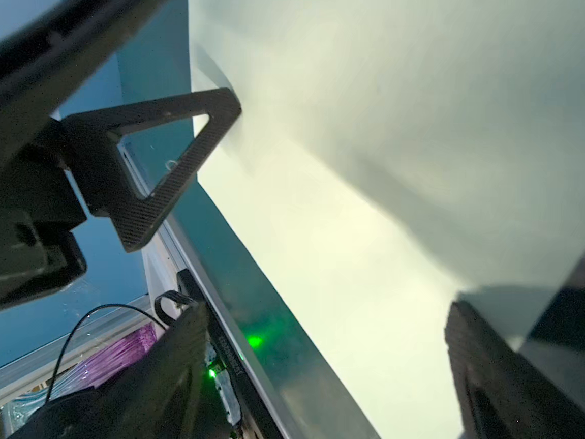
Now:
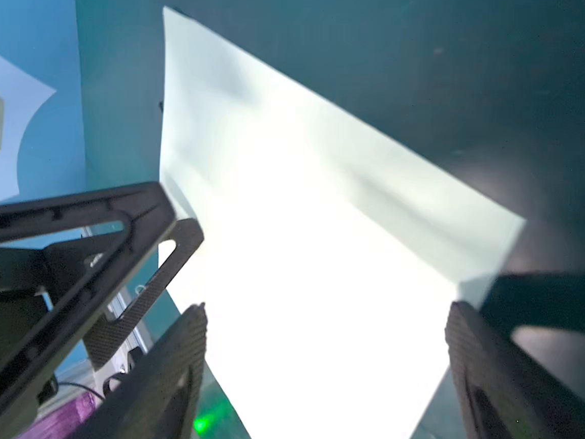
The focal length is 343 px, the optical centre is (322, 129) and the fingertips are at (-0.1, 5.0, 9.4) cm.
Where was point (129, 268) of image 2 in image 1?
[119, 17]
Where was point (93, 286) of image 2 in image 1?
[67, 28]
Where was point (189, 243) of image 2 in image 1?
[224, 115]
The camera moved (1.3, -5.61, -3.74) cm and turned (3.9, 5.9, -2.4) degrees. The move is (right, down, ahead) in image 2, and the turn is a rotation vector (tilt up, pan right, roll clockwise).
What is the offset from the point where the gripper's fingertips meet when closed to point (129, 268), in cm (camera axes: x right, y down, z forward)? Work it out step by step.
In image 1: (119, 17)
Lens distortion: small
Corrected for the turn = (119, 17) rotated by (-3.9, -5.9, 2.4) degrees = (78, 26)
Disparity in y = 26 − 268 = -242 px
Pixels from centre = 26 − 129 = -103 px
Depth = (focal length × move down − pixels from centre × move ahead) ÷ disparity = (343 × (-5.61) − (-103) × (-3.74)) ÷ (-242) = (-1924.23 − 385.22) ÷ (-242) = -2309.45 ÷ (-242) = 9.5 cm
Right of the camera ≈ -5.3 cm
Down from the camera ≈ 3.6 cm
From the fingertips = (right, down, depth) − fingertips = (-5.3, 3.6, 9.5) − (-0.1, 5.0, 9.4) = (-5.2, -1.4, 0.1) cm
Is that point where the fingertips would close? no
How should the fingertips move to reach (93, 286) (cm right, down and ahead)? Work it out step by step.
In image 1: (67, 28)
Lens distortion: small
Corrected for the turn = (67, 28) rotated by (-3.9, -5.9, 2.4) degrees = (18, 33)
Disparity in y = 33 − 286 = -253 px
Pixels from centre = 33 − 129 = -96 px
Depth = (focal length × move down − pixels from centre × move ahead) ÷ disparity = (343 × (-5.61) − (-96) × (-3.74)) ÷ (-253) = (-1924.23 − 359.04) ÷ (-253) = -2283.27 ÷ (-253) = 9.0 cm
Right of the camera ≈ -6.0 cm
Down from the camera ≈ 3.9 cm
From the fingertips = (right, down, depth) − fingertips = (-6.0, 3.9, 9.0) − (-0.1, 5.0, 9.4) = (-5.9, -1.1, -0.4) cm
Is that point where the fingertips would close? no
